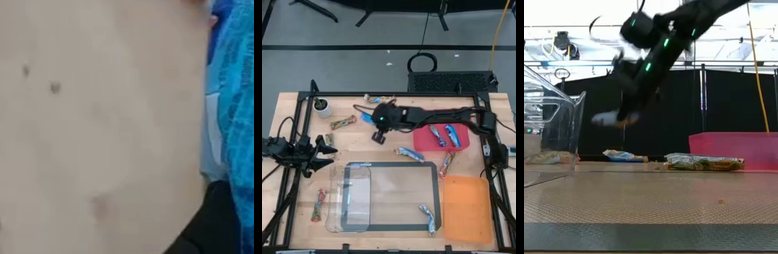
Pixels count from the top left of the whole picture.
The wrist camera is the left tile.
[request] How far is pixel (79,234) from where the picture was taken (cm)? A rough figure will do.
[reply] 21
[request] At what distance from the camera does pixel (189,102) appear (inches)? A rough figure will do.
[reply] 9
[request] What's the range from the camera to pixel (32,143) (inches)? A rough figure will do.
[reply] 9
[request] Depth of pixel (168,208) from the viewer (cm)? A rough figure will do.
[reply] 21
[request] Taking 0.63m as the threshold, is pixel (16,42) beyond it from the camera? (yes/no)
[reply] No.
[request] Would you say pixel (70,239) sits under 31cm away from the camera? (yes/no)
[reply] Yes.
